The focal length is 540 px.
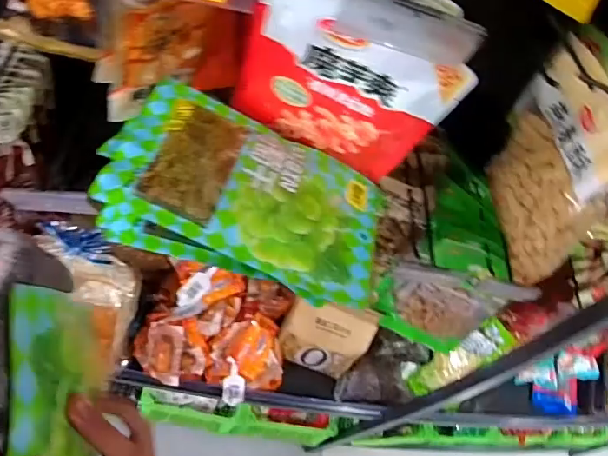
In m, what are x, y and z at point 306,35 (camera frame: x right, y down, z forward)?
(0.010, -0.156, 0.424)

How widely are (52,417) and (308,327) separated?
79.4cm

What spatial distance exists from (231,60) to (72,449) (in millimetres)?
466

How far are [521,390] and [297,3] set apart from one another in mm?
1169

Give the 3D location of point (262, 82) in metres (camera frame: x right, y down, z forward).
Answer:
(-0.035, -0.141, 0.512)

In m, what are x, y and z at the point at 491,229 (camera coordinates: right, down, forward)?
(0.290, 0.002, 0.775)

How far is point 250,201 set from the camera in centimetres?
46.7

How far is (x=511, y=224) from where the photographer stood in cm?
62.1

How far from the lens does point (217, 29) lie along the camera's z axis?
1.745 ft

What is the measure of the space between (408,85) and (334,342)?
654 millimetres

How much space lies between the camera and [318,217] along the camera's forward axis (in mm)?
494

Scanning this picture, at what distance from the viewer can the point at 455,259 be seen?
28.45 inches

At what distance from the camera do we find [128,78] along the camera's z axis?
49.4 centimetres

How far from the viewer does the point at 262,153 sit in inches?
19.85

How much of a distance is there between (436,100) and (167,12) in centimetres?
24.4

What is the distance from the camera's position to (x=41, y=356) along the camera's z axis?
0.21 meters

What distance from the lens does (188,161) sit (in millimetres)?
468

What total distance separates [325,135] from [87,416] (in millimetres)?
374
